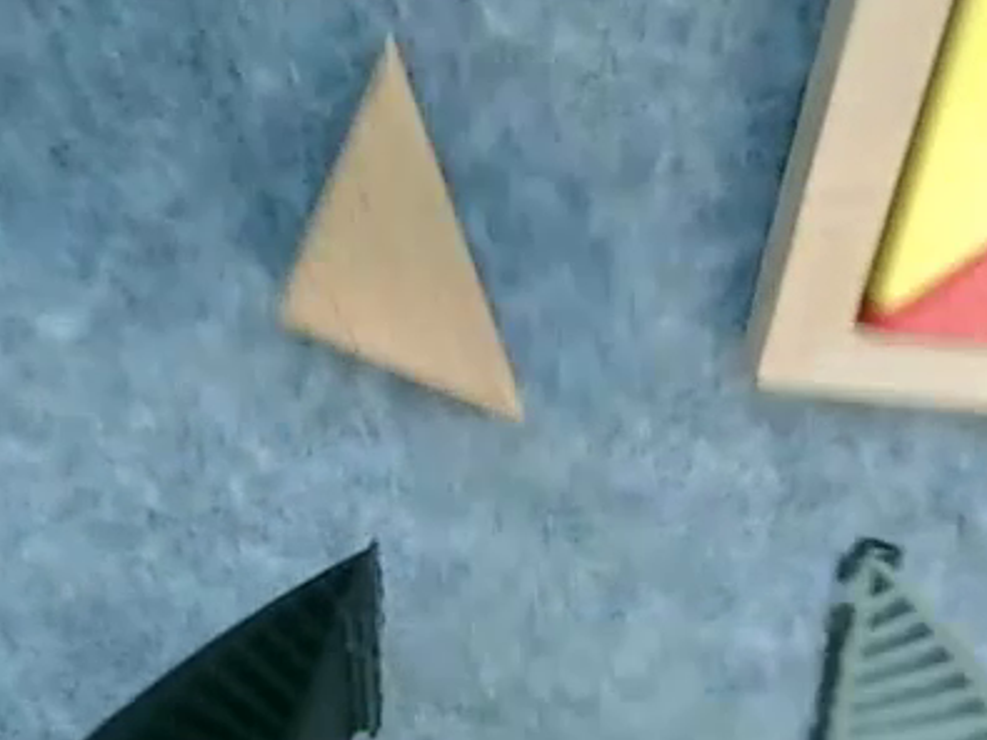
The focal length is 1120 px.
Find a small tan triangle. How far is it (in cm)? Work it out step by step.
Location: (383, 286)
Edges: (287, 288), (459, 227)
Size in pixels = sqrt((459 - 287)^2 + (288 - 227)^2) = 182 px
Real size ≈ 2.3 cm
Distance from the camera = focal length * real size / size in pixels = 1120 * 2.3 / 182 = 14.2 cm
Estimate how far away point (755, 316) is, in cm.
14.1
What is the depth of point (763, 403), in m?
0.150
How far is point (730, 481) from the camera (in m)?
0.156
